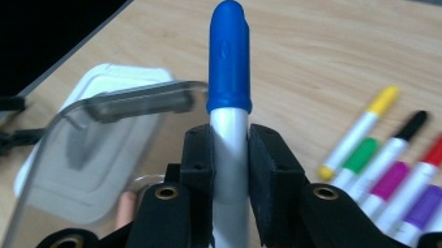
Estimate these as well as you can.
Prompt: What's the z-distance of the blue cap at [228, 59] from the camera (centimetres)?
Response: In this image, the depth of the blue cap at [228, 59] is roughly 11.4 centimetres.

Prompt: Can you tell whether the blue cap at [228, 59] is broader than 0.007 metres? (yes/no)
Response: yes

